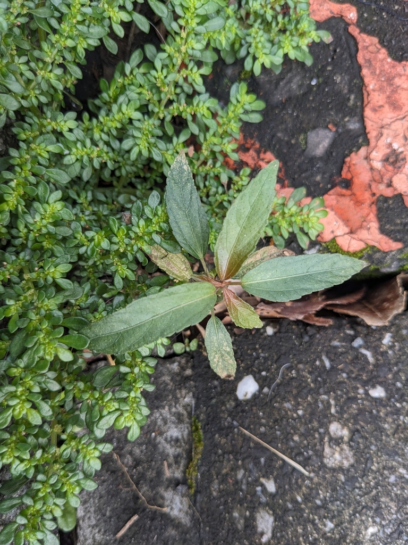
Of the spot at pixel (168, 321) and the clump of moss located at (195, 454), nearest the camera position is the spot at pixel (168, 321).
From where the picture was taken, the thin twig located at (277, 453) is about 0.214m away.
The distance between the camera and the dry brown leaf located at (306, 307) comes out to 0.232m.
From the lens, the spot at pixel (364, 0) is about 0.210m away.
